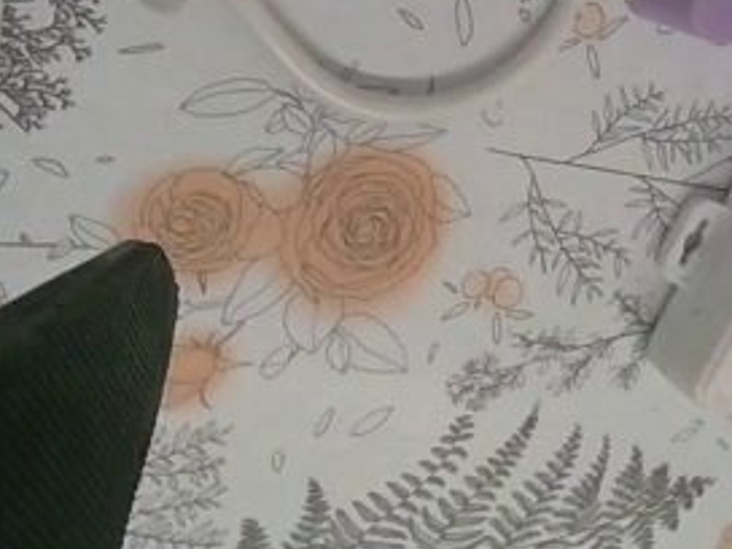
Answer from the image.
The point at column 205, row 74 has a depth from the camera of 0.236 meters.
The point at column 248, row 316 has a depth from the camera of 0.267 meters.
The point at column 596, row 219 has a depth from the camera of 0.290 meters.
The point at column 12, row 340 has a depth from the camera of 0.112 meters.
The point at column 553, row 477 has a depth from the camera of 0.326 meters.
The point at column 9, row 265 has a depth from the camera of 0.242 meters.
